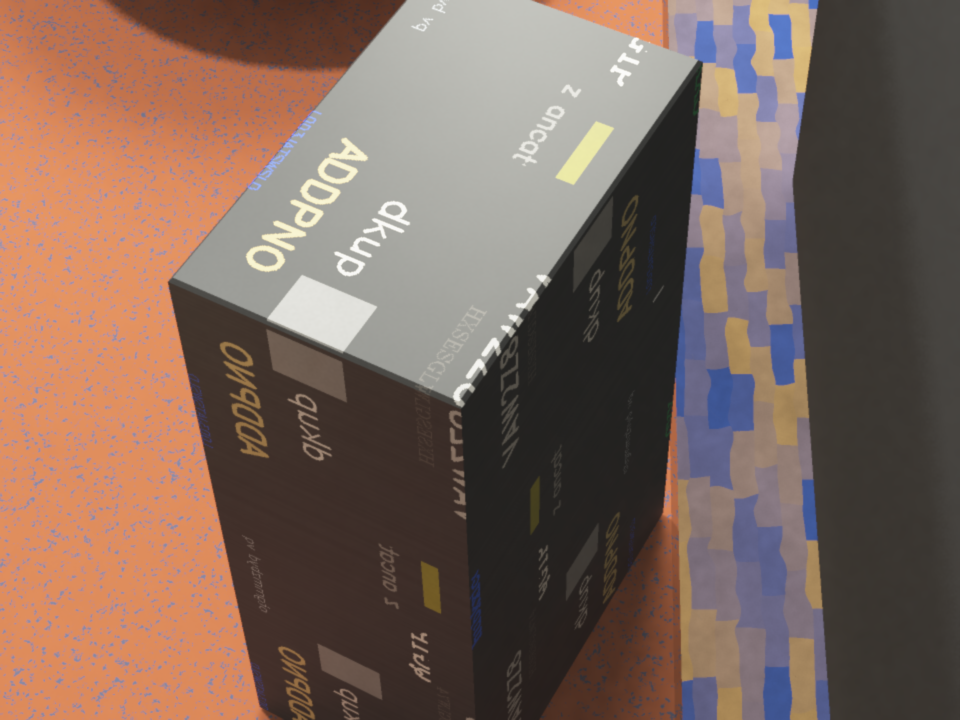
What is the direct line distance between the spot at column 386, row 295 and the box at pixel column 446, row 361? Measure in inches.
0.7 inches or so.

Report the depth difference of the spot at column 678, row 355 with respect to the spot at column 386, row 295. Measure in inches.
Roughly 47.3 inches.

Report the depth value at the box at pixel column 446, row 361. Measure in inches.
Approximately 14.0 inches.

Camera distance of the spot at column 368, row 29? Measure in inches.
I'd say 25.4 inches.

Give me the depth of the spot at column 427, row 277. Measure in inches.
Somewhere near 14.5 inches.

